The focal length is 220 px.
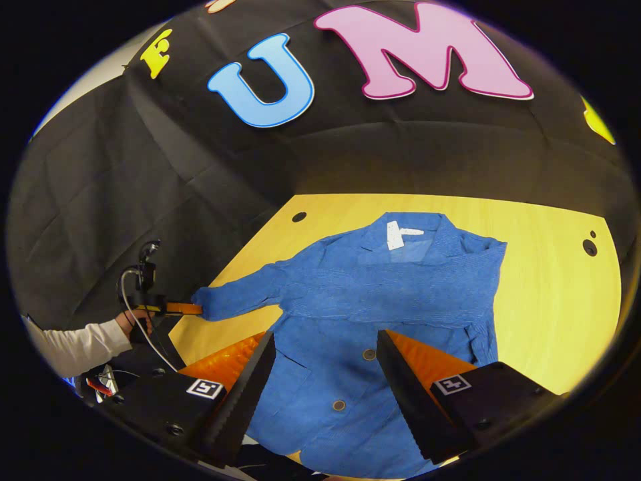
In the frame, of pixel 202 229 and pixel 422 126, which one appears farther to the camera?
pixel 202 229

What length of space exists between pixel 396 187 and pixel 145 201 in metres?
0.995

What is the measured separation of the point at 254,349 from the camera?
0.110 meters

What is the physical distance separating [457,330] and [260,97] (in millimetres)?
754

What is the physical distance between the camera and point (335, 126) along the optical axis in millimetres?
481

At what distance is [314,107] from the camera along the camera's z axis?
17.63 inches

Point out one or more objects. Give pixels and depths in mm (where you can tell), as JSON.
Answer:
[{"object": "white sleeve", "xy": [81, 348]}, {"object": "blue corduroy jacket", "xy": [370, 308], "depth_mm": 336}, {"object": "cable", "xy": [151, 350]}, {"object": "yellow table", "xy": [551, 294]}, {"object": "black cloth wall", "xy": [157, 200], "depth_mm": 730}]

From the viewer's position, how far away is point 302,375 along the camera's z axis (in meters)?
0.278

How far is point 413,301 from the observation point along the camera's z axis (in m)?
0.315

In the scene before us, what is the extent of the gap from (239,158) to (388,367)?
35.66 inches

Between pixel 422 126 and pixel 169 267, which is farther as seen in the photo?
pixel 169 267

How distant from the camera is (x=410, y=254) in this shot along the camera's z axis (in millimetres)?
414

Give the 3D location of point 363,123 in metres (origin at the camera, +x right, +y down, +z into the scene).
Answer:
(0.104, -0.319, 0.438)

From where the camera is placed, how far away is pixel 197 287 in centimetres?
96.5

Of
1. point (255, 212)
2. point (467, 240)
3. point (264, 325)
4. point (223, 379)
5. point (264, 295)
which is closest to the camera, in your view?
point (223, 379)

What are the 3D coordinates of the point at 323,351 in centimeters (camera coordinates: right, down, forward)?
(0.5, 20.6, 30.7)

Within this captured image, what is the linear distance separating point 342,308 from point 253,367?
0.289 metres

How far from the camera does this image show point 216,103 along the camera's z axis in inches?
20.38
